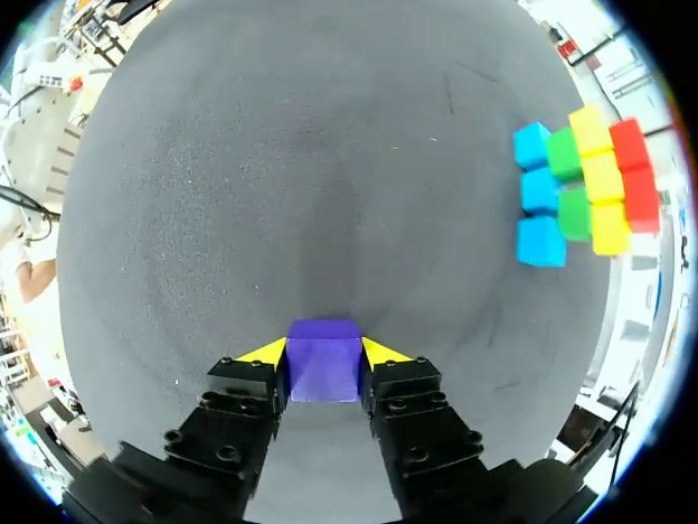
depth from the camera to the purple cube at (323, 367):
3.5 inches
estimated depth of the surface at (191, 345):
4.4 inches
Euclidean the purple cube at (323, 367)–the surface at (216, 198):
4.0 inches
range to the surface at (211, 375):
2.4 inches
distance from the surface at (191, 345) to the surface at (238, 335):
1.3 inches
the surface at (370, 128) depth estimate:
4.7 inches
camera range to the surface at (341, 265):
4.8 inches
